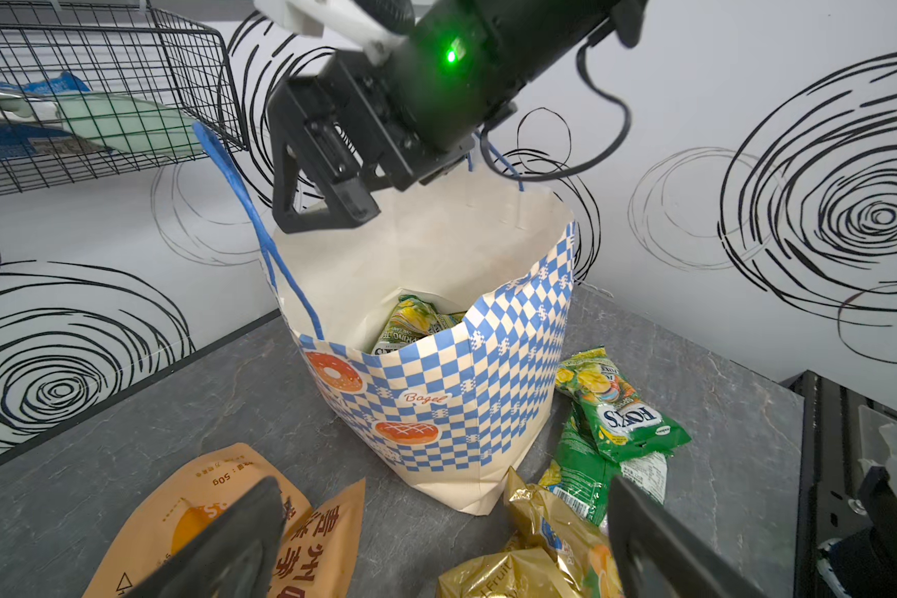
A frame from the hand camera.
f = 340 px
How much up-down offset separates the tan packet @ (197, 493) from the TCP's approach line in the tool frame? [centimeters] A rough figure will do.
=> Down: 21 centimeters.
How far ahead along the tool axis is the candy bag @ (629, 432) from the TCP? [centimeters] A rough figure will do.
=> ~23 centimeters.
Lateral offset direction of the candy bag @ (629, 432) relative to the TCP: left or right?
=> Right.
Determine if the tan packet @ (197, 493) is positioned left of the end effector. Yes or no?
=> Yes.
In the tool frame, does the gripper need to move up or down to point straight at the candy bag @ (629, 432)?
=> Down.
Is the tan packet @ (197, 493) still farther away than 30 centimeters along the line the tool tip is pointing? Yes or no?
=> No.
